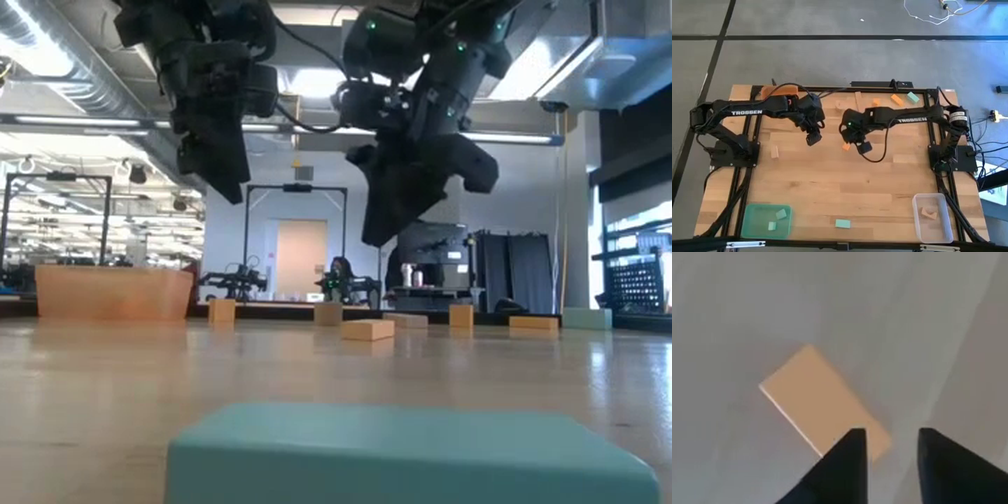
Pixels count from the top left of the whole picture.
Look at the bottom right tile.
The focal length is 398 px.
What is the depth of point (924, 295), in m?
0.206
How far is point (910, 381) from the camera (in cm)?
20.4
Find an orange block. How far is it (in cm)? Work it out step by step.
Location: (825, 403)
Opposite edges: (801, 437), (852, 391)
Apparent size = sqrt((852 - 801)**2 + (437 - 391)**2) = 69 px
Real size ~ 3.1 cm
Distance = focal length * real size / apparent size = 398 * 3.1 / 69 = 17.9 cm
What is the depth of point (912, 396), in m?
0.204
